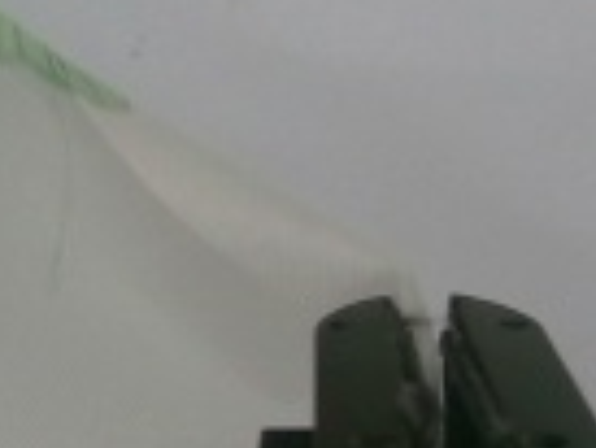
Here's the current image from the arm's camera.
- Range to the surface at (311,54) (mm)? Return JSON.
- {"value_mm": 224}
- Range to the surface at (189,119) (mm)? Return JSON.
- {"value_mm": 222}
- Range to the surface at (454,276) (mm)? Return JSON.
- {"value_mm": 175}
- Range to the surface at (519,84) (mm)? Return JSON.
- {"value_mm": 201}
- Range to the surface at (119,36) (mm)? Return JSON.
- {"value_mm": 248}
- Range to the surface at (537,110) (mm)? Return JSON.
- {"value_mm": 195}
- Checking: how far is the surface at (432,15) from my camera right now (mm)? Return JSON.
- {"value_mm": 221}
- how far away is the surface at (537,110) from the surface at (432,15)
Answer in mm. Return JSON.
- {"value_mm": 40}
